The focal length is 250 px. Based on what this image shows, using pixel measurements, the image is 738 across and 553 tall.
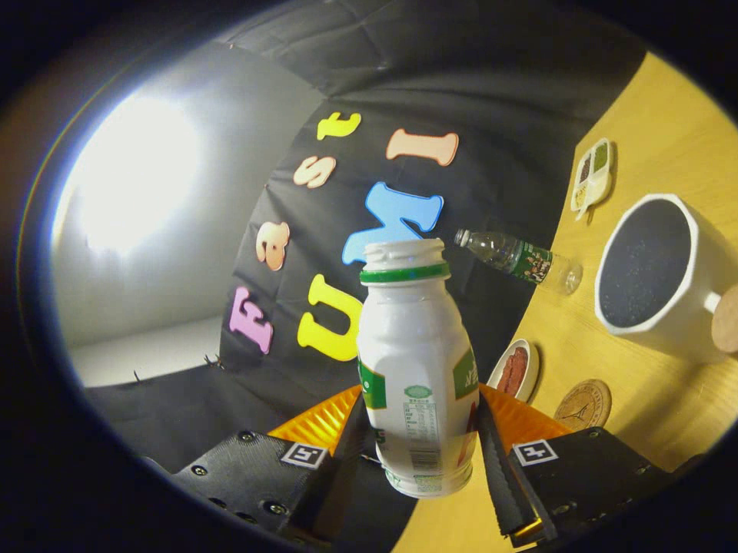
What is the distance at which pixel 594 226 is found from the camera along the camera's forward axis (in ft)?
0.912

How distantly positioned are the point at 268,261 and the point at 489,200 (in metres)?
0.944

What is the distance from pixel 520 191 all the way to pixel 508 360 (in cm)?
62.1

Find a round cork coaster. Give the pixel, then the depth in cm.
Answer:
(584, 405), 14.7 cm

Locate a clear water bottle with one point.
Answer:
(519, 259)

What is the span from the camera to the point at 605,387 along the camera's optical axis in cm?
13.2

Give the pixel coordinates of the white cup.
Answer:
(655,265)

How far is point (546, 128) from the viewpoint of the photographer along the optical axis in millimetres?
584

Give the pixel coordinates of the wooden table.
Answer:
[663,130]

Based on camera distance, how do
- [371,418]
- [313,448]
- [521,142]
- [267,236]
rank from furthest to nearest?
1. [267,236]
2. [521,142]
3. [371,418]
4. [313,448]

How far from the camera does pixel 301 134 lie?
1152 millimetres

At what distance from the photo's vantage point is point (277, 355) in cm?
98.2

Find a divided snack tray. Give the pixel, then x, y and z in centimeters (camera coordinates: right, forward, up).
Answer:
[592, 177], at (38.8, 28.9, 22.3)

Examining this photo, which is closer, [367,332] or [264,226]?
[367,332]

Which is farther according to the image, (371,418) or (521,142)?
(521,142)

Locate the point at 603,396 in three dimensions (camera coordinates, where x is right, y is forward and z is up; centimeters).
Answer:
(20.5, 12.8, -12.9)

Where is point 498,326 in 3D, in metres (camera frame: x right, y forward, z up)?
(0.379, 0.662, -0.170)

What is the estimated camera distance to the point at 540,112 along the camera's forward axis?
0.575 meters

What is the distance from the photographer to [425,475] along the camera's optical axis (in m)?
0.090

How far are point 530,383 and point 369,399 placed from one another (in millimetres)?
292

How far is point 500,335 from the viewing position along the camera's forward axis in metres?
0.656

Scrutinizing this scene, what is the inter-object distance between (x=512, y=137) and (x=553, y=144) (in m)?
0.156

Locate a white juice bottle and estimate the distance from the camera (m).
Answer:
[418,360], 0.086 m
